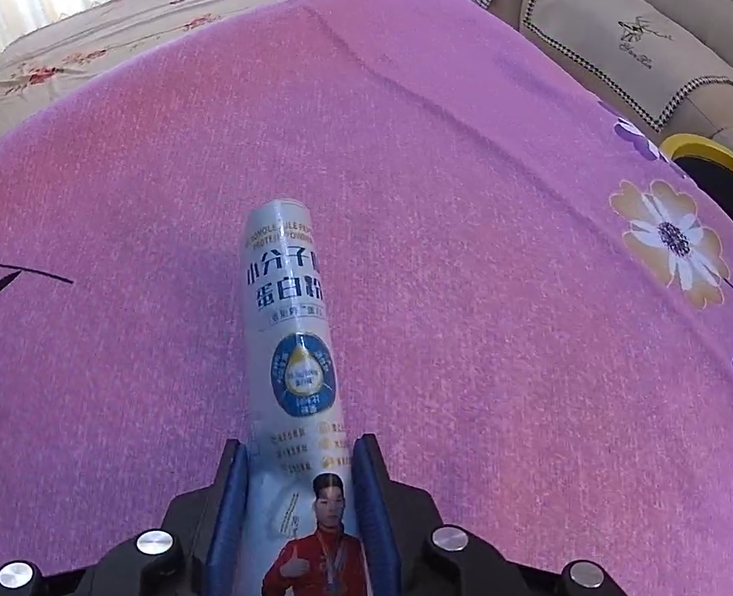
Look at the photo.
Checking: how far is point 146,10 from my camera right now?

141.1 cm

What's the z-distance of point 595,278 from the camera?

16.6 cm

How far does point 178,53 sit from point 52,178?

9.0 cm

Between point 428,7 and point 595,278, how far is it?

19.5 cm

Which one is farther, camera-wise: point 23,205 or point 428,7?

point 428,7

